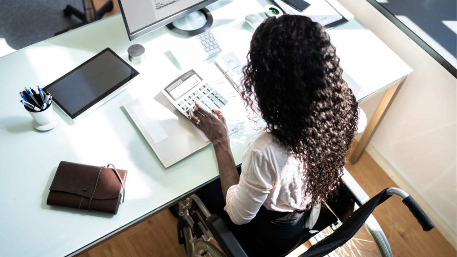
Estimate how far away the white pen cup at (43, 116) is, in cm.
116.7
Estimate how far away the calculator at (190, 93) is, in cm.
127.5
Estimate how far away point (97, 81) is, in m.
1.273
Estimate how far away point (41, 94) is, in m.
1.130
